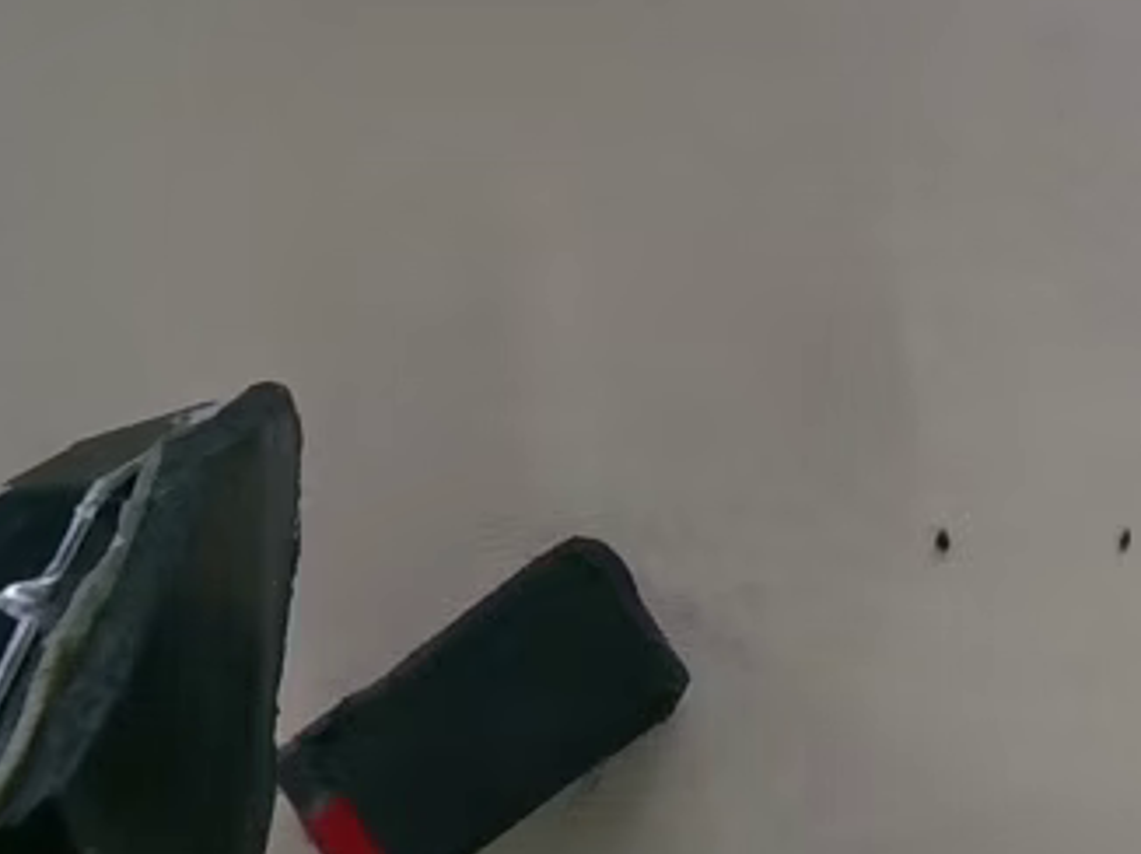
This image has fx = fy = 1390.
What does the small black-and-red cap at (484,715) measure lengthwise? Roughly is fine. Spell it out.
thirty-three millimetres
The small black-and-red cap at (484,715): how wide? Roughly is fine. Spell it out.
sixteen millimetres
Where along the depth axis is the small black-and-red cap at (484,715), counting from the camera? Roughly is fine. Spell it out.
one hundred thirteen millimetres
